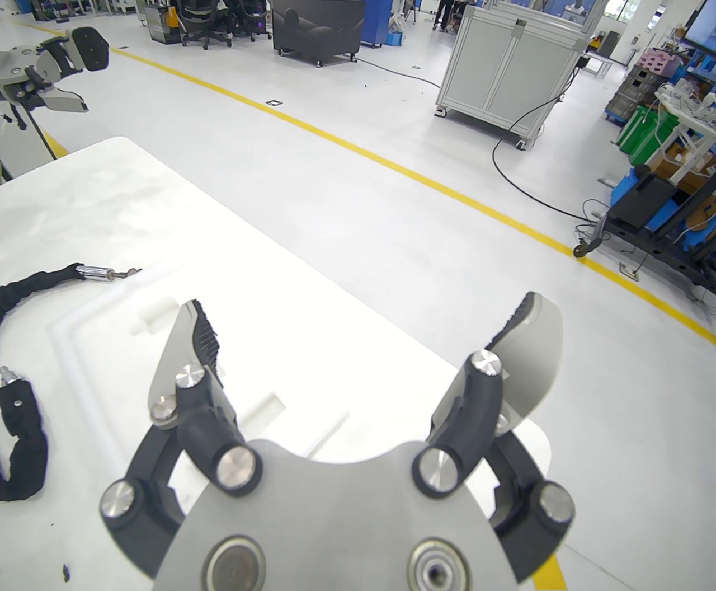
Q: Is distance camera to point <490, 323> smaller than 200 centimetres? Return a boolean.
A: True
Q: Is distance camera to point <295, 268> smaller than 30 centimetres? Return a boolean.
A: False
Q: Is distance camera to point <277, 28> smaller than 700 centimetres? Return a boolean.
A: True
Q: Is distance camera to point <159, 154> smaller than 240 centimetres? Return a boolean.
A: True
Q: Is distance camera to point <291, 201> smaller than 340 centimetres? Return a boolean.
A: True
